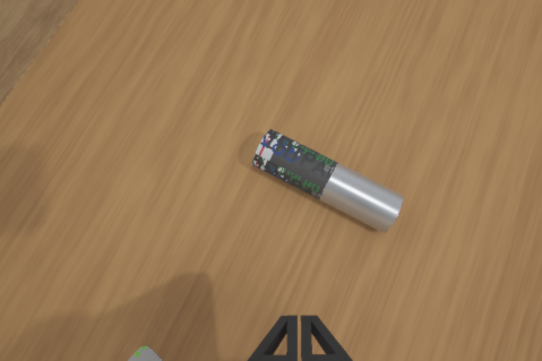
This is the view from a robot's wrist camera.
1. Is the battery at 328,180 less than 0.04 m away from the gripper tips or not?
no
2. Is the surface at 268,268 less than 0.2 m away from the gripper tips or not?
yes
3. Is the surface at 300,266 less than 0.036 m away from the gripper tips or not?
no
